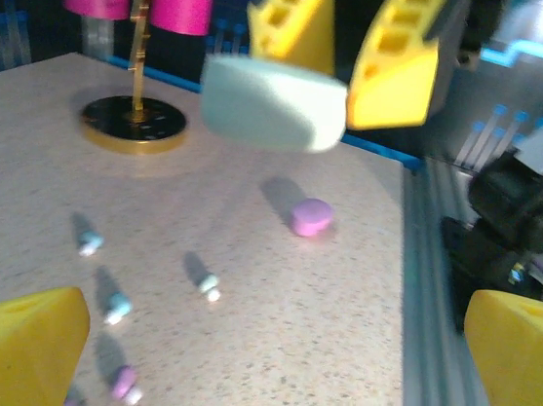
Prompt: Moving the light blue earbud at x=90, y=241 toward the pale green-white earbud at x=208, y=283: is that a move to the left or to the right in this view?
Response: right

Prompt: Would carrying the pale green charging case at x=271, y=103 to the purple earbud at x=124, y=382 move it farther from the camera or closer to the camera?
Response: farther

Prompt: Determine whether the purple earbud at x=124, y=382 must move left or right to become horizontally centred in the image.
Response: right

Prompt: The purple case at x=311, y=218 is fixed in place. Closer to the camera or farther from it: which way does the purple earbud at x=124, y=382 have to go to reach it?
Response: farther

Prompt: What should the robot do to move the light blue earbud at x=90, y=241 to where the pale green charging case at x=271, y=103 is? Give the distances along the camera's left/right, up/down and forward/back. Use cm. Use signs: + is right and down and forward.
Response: (17.3, -8.8, -24.6)

